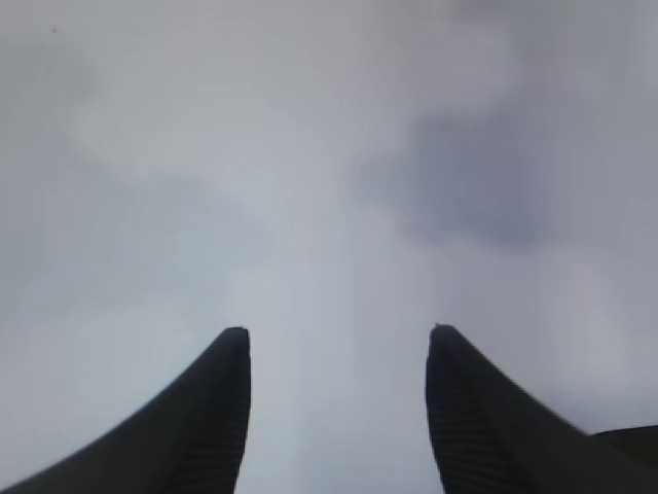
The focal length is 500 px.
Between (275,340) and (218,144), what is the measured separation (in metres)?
0.10

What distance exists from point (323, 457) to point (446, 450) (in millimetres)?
171

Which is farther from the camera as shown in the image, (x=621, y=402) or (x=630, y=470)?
(x=621, y=402)

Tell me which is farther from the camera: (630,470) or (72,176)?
(72,176)

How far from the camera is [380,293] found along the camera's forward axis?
0.843 feet

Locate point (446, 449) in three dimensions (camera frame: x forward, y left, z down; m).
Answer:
(0.104, -0.024, 0.045)

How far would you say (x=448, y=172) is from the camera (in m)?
0.26

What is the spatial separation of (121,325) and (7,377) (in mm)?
66

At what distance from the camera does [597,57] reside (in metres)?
0.26

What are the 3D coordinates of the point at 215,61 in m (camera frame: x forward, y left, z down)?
(0.262, 0.059, -0.087)

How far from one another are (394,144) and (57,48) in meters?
0.18

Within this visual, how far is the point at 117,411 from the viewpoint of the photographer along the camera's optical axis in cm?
26.2

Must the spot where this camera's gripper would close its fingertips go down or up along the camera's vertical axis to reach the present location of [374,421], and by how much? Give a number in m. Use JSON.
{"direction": "down", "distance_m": 0.065}

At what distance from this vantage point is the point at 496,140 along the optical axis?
0.26 meters

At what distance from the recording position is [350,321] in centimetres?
25.8

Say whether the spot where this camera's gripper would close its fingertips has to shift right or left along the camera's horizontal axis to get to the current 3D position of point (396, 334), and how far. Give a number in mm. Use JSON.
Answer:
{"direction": "right", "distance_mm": 32}

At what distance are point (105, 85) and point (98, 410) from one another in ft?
0.55

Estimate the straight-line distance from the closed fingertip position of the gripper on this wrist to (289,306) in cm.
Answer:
14.0

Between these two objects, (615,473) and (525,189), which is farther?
(525,189)

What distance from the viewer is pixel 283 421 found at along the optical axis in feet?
0.85

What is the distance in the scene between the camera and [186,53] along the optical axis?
263mm

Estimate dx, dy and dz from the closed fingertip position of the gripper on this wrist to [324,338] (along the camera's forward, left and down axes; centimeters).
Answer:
(13.7, 0.5, 2.3)

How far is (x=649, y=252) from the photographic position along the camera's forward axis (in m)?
0.25

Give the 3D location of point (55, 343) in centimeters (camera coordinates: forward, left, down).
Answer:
(26.3, 14.1, 5.8)

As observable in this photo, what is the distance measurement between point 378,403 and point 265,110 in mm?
160
